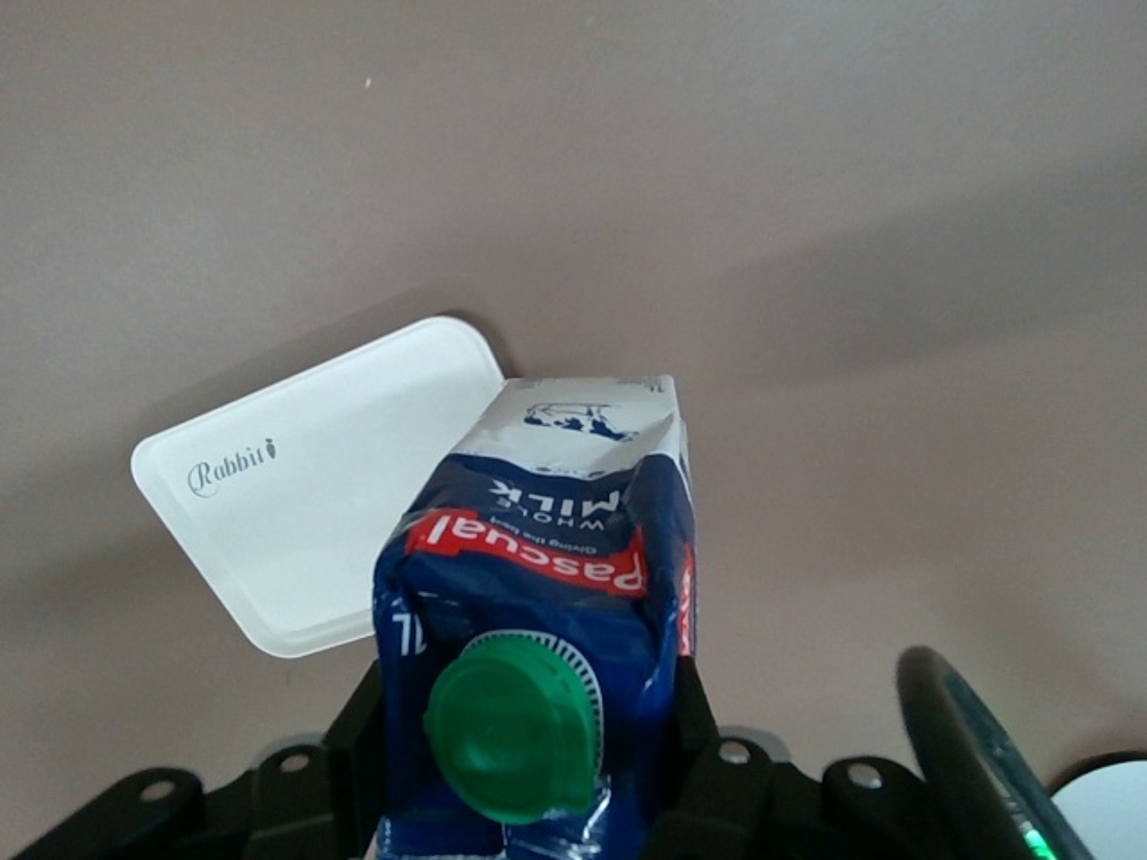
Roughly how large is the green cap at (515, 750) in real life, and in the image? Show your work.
Actual span ≈ 3.3 cm
Edges: (490, 636), (532, 821)
Span in the image = sqrt((532 - 490)^2 + (821 - 636)^2) = 190 px
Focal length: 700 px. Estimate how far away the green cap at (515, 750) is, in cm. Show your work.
Distance from the camera = focal length * actual span / span in the image = 700 * 3.3 / 190 = 12.2 cm
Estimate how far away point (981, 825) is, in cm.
8.3
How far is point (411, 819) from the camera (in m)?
0.13
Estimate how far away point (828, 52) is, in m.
0.39
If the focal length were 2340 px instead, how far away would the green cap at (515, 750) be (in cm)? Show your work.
Distance from the camera = focal length * actual span / span in the image = 2340 * 3.3 / 190 = 40.6 cm
